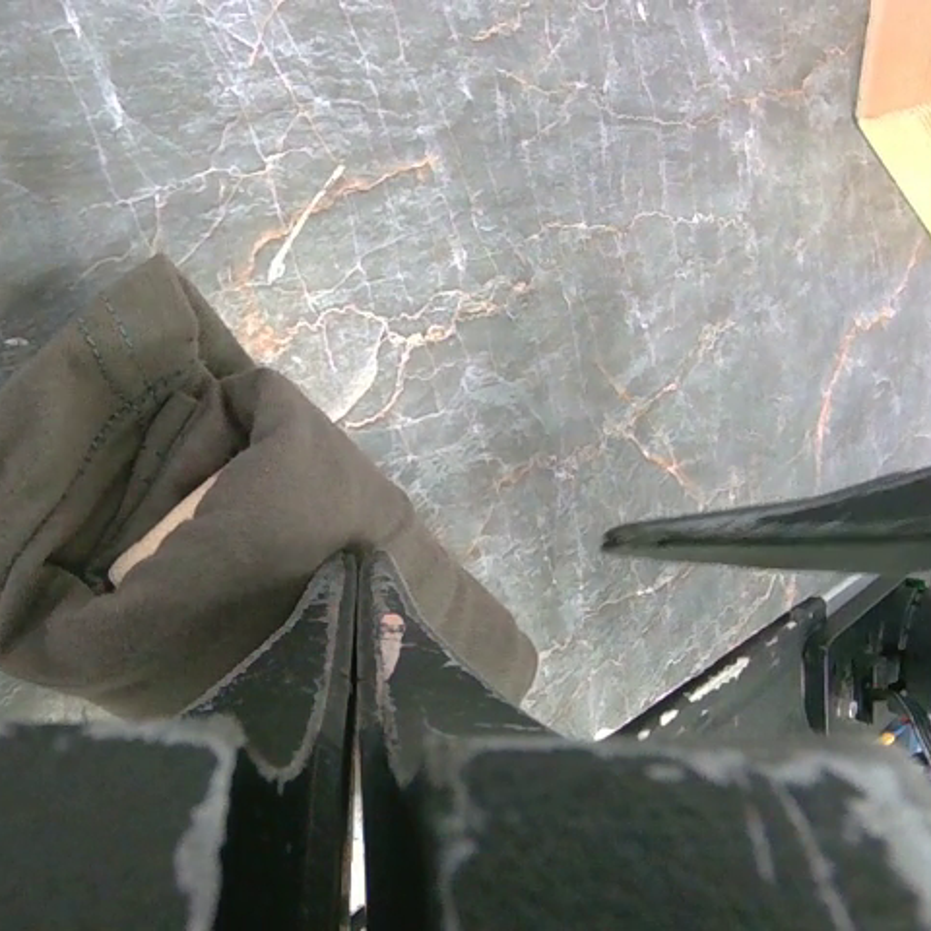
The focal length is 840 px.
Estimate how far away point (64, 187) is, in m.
0.14
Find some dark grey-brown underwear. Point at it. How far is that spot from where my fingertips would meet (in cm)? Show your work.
Where the fingertips would meet: pixel (357, 573), depth ≈ 14.9 cm
Dark grey-brown underwear: pixel (173, 505), depth ≈ 13.5 cm
Forward = object depth - fingertip depth = 13.5 - 14.9 = -1.4 cm
Right of the fingertips ≈ -2.9 cm
Down from the fingertips ≈ -1.3 cm
Straight-line distance = √(forward² + right² + down²) = √((-1.4)² + (-2.9)² + (-1.3)²) = 3.5 cm
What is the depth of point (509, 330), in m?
0.22
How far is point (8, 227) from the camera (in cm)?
13.9
